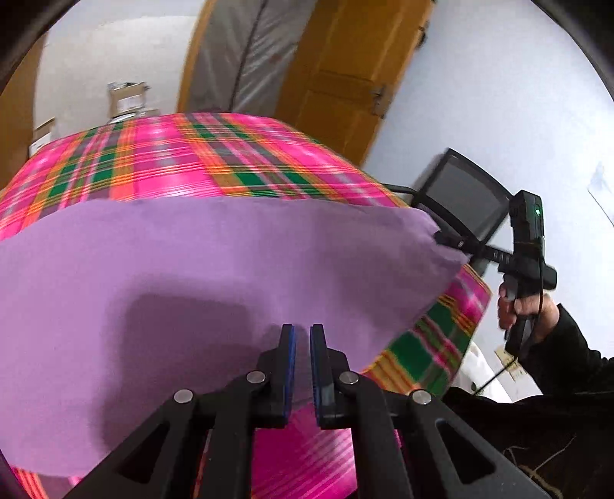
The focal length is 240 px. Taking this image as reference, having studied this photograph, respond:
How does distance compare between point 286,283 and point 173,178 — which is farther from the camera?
point 173,178

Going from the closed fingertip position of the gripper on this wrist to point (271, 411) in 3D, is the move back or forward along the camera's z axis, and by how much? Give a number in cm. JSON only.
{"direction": "back", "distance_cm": 6.4}

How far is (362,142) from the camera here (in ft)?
3.43

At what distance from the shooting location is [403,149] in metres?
1.10

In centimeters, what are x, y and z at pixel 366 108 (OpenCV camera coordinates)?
(30.9, -80.8, 95.3)

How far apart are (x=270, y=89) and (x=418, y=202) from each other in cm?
142.4

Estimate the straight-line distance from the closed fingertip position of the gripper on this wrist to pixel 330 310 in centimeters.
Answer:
4.5

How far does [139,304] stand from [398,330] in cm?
19.2

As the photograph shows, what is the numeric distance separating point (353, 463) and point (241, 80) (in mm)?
1962

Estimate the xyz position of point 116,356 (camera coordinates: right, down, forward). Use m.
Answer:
(-0.102, 0.048, 0.091)

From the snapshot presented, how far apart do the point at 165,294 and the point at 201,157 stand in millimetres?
266

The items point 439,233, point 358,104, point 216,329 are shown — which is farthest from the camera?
point 358,104

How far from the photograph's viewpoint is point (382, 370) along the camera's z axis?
0.495 feet

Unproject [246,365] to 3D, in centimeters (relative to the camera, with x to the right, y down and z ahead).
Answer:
(-3.3, 5.4, 12.2)

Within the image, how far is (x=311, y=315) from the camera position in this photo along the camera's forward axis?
16.2cm

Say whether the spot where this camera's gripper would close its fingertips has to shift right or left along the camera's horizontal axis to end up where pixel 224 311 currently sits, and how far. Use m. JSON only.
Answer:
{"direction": "left", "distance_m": 0.049}

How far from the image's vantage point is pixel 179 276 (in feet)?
0.46

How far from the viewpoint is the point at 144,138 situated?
32.3 centimetres

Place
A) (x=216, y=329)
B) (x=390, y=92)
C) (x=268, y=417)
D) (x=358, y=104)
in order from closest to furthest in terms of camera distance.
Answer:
1. (x=268, y=417)
2. (x=216, y=329)
3. (x=390, y=92)
4. (x=358, y=104)

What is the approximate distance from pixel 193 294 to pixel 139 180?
8.15 inches

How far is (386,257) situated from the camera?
0.25 metres

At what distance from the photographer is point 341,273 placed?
0.20m

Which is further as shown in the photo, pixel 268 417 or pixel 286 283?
pixel 286 283

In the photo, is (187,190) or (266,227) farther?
(187,190)

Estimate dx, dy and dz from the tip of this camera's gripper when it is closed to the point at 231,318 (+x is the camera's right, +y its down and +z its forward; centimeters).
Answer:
(-4.5, -0.5, 0.7)

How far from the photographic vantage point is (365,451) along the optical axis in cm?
4.5
